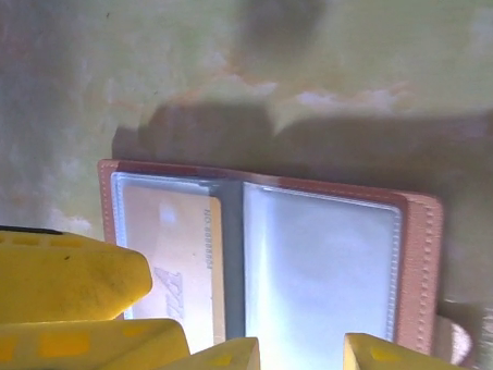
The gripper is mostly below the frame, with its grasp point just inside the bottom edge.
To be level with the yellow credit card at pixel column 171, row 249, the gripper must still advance 82 millimeters.
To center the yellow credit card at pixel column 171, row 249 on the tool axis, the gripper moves 53 millimeters left and 26 millimeters down.
